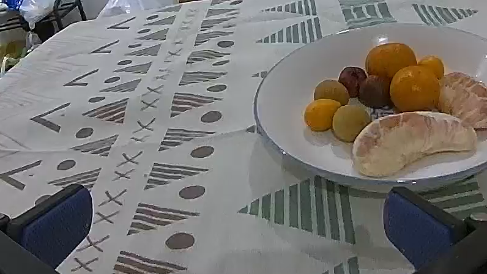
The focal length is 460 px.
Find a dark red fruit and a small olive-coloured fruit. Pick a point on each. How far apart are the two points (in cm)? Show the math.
Dark red fruit: at (350, 77), depth ~ 36.3 cm
Small olive-coloured fruit: at (350, 118), depth ~ 31.4 cm
Offset in the image plane ~ 3.2 cm
Depth offset = 36.3 - 31.4 = 4.9 cm
Straight-line distance = sqrt(offset in the image plane**2 + depth offset**2) = sqrt(3.2**2 + 4.9**2) = 5.9 cm
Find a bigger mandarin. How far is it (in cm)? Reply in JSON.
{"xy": [414, 88], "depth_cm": 32.0}
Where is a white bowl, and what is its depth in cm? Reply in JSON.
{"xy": [282, 99], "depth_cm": 35.1}
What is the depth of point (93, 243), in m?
0.287
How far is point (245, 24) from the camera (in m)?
0.558
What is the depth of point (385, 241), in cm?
24.4
